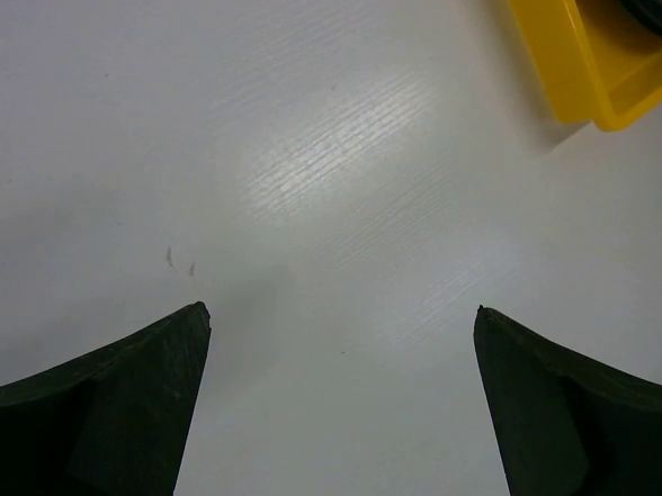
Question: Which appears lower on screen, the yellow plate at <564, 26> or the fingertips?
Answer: the fingertips

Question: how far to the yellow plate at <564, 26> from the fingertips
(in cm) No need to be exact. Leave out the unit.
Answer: 31

